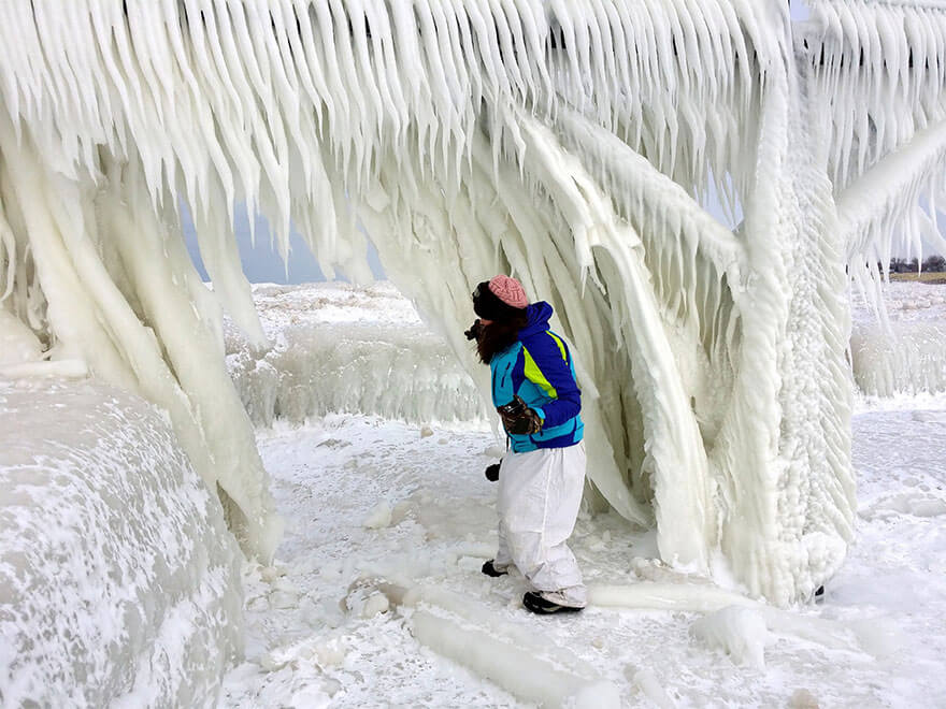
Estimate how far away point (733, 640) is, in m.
2.010
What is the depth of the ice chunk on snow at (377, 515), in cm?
324.6
